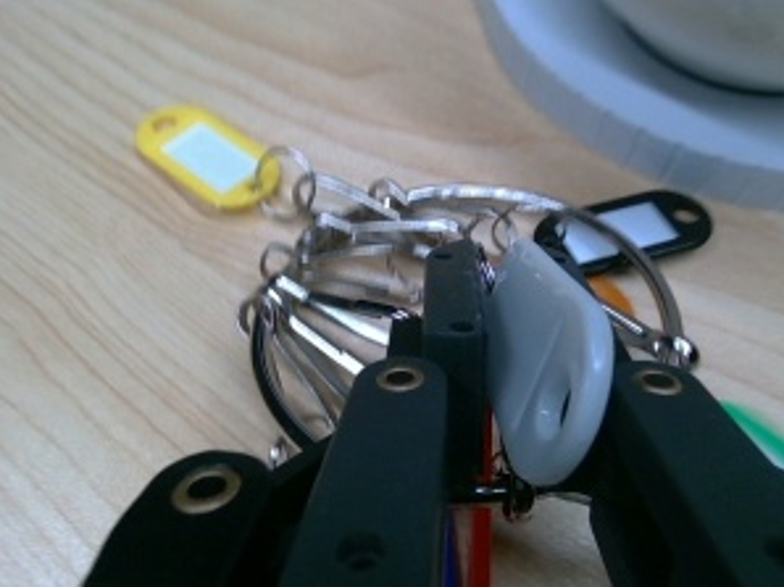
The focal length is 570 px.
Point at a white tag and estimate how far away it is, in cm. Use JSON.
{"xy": [551, 356], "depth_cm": 8.0}
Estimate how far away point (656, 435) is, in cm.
6.3
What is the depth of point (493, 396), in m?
0.089
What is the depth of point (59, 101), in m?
0.168
